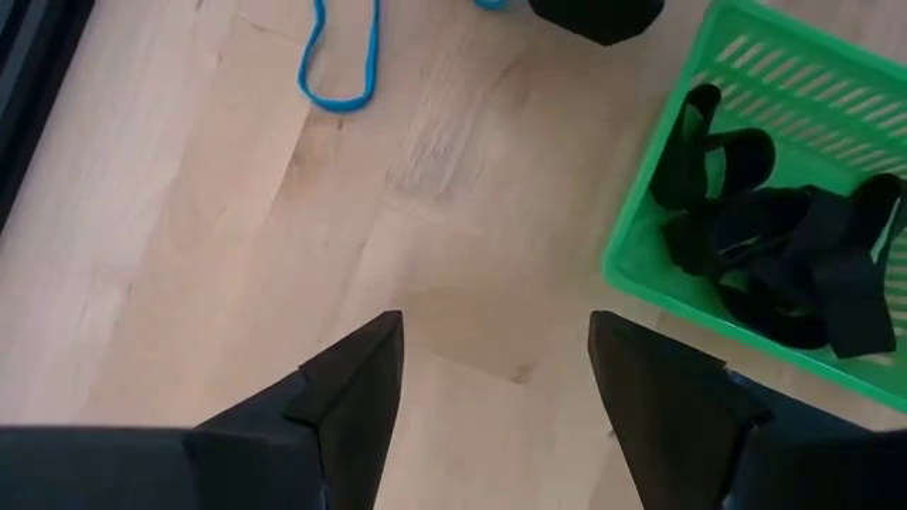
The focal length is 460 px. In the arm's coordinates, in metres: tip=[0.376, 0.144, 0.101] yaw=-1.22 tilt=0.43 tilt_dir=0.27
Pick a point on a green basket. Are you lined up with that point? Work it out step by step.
Green basket: pixel (794, 213)
Where the gripper would land: (472, 318)
Error right in the picture ≈ 0.137 m
Error up in the picture ≈ 0.045 m
Picture right, in the arm's axes = (cos(yaw), sin(yaw)) = (cos(-1.22), sin(-1.22)) = (0.344, -0.939)
Picture up, in the arm's axes = (-sin(yaw), cos(yaw)) = (0.939, 0.344)
Move = error right · picture right + error up · picture up = 0.137 · (0.344, -0.939) + 0.045 · (0.939, 0.344) = (0.089, -0.113) m
New position = tip + move = (0.376, 0.144) + (0.089, -0.113) = (0.465, 0.031) m
Distance to move = √(0.089² + (-0.113)²) = 0.144 m
Lined up (within 0.02 m)? 0.144 ≥ 0.02, so no
